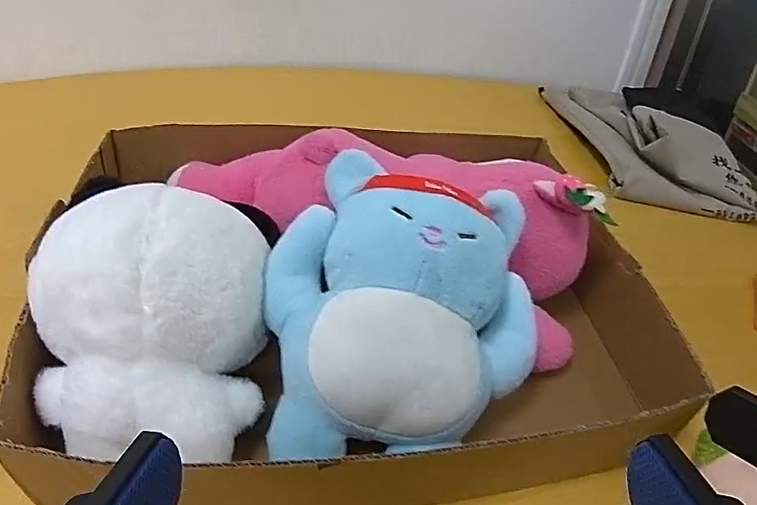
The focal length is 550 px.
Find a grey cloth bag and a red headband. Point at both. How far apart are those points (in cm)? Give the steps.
Grey cloth bag: at (669, 161), depth ≈ 70.2 cm
Red headband: at (424, 185), depth ≈ 33.3 cm
Offset in the image plane ≈ 38.4 cm
Depth offset = 70.2 - 33.3 = 36.9 cm
Total distance = √(offset in the image plane² + depth offset²) = √(38.4² + 36.9²) = 53.3 cm
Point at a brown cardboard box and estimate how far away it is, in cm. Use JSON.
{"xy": [635, 380], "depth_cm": 41.4}
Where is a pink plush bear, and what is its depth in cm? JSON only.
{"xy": [282, 181], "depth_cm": 42.0}
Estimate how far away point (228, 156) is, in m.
0.495
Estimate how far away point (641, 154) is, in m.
0.725
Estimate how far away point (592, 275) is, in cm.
47.6
